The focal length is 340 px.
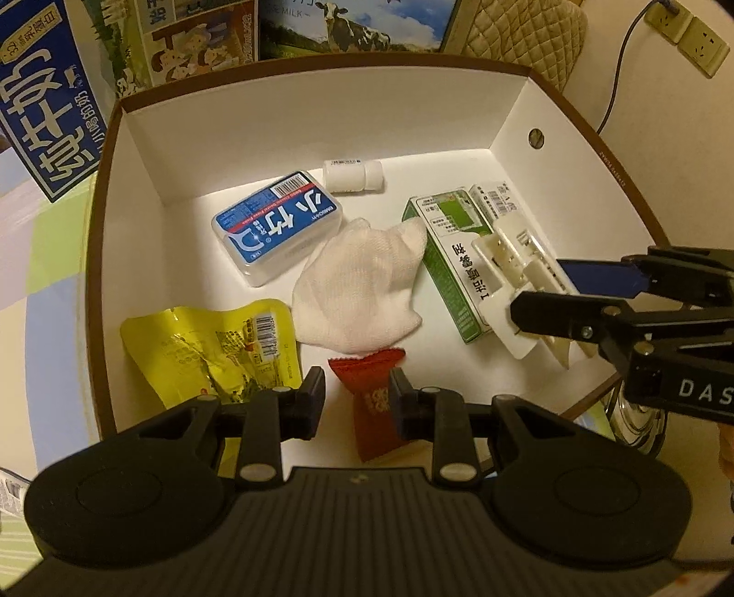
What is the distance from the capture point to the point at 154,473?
2.09 inches

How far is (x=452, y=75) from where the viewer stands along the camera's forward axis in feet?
0.758

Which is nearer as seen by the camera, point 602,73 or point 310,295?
point 310,295

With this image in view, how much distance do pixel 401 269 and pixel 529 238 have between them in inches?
3.19

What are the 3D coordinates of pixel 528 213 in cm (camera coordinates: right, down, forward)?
(17.3, -8.1, 31.3)

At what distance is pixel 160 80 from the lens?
0.806ft

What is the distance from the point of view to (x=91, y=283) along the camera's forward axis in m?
0.109

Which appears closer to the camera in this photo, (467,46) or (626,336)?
(626,336)

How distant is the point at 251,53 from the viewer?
0.975 ft

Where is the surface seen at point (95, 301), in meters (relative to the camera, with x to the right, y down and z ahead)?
(-0.105, 0.003, 0.109)

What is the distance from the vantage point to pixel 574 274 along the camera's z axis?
0.161m

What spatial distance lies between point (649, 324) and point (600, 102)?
69.4 centimetres

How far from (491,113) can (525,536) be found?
0.342 meters

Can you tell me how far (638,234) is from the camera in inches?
7.87

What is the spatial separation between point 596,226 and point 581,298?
0.588ft

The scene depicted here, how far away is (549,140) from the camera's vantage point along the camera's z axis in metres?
0.260

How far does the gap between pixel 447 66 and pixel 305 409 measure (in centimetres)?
25.9

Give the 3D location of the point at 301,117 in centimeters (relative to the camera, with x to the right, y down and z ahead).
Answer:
(-4.2, -13.0, 22.9)

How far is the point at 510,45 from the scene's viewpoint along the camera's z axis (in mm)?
429

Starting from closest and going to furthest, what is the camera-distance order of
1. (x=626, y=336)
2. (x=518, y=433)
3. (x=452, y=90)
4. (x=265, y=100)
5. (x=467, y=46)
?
(x=518, y=433) → (x=626, y=336) → (x=265, y=100) → (x=452, y=90) → (x=467, y=46)

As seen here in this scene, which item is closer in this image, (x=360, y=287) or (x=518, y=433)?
(x=518, y=433)

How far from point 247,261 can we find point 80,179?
23.7 centimetres

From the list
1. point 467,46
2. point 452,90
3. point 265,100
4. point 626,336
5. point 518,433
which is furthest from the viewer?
point 467,46
